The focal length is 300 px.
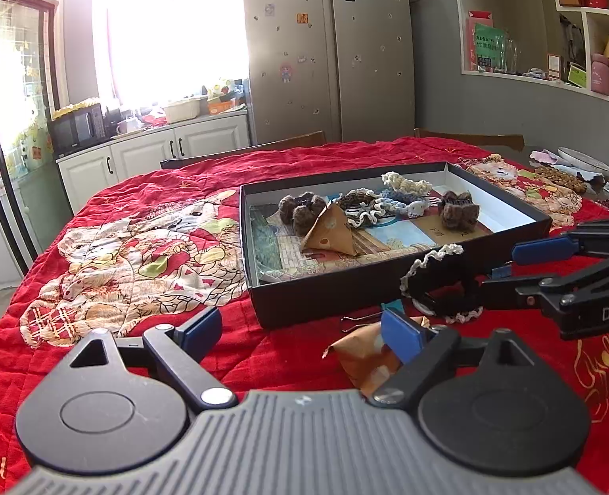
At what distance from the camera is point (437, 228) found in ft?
0.997

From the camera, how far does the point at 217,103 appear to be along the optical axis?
1.677 metres

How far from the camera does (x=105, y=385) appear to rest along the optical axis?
0.186ft

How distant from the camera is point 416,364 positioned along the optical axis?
0.245 ft

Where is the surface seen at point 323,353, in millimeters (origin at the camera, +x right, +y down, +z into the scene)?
(13, 71, 188)

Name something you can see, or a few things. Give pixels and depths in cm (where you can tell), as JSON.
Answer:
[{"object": "brown paper pyramid-shaped packet", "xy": [332, 230], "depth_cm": 26.6}, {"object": "wire binder clip", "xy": [359, 322]}, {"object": "fuzzy brown scrunchie", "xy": [302, 208], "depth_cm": 29.9}]

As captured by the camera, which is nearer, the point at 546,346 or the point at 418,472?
the point at 418,472

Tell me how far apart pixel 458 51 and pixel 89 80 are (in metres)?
2.395

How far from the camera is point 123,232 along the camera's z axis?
367 millimetres

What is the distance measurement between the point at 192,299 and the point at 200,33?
7.273ft

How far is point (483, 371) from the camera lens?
0.064m

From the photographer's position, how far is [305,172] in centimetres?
50.6

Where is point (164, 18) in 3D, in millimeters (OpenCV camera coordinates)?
(-1031, -1669, 1493)

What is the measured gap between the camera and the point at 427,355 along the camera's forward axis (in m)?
0.079

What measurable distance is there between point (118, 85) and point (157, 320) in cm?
230.9

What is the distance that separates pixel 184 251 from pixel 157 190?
247 millimetres

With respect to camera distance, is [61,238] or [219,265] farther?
[61,238]

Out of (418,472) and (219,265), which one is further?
(219,265)
